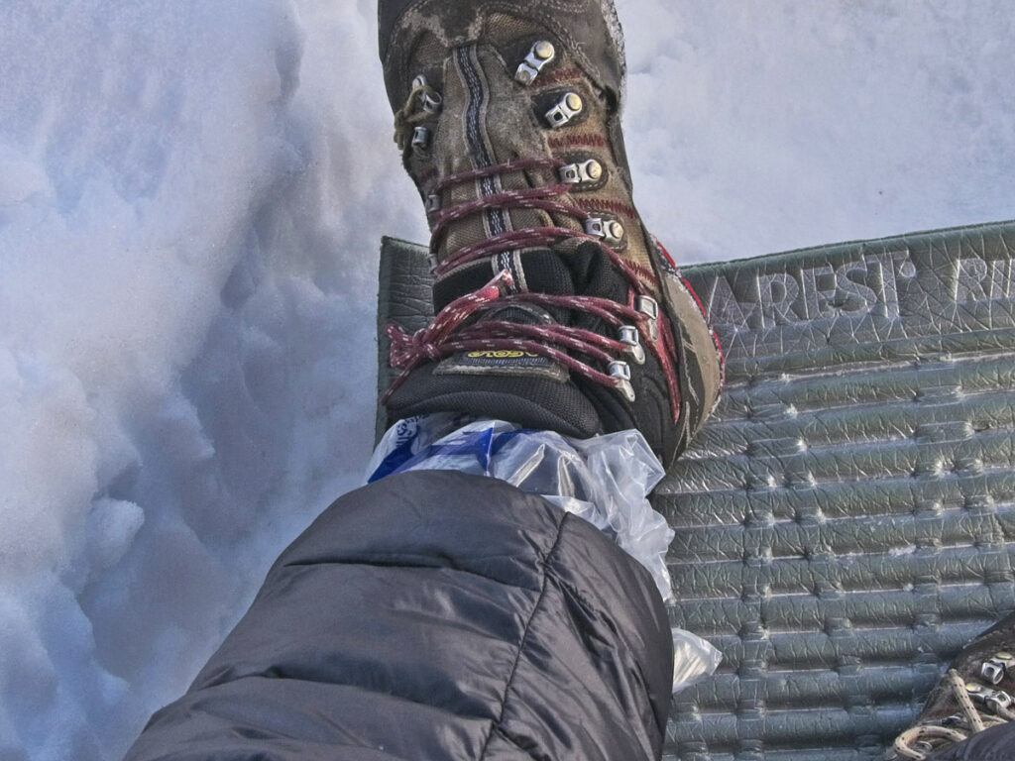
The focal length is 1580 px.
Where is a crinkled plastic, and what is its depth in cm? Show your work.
Location: (564, 483)
Opposite edges: (406, 419), (720, 657)
Size in the image = √((720 − 406)² + (657 − 419)²) = 394 px
Actual size ≈ 18.0 cm
Depth = focal length × actual size ÷ size in the image = 1580 × 18.0 ÷ 394 = 72.2 cm
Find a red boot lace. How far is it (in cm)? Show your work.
Location: (503, 292)
Opposite edges: (431, 252), (673, 345)
Size in the image = √((673 − 431)² + (345 − 252)²) = 259 px
Actual size ≈ 12.7 cm
Depth = focal length × actual size ÷ size in the image = 1580 × 12.7 ÷ 259 = 77.5 cm
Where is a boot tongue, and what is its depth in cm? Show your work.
Location: (543, 275)
Opposite edges: (435, 283), (619, 272)
Size in the image = √((619 − 435)² + (283 − 272)²) = 184 px
Actual size ≈ 9.1 cm
Depth = focal length × actual size ÷ size in the image = 1580 × 9.1 ÷ 184 = 78.1 cm
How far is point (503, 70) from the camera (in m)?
0.806
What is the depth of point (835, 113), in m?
1.043
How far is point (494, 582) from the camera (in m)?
0.616
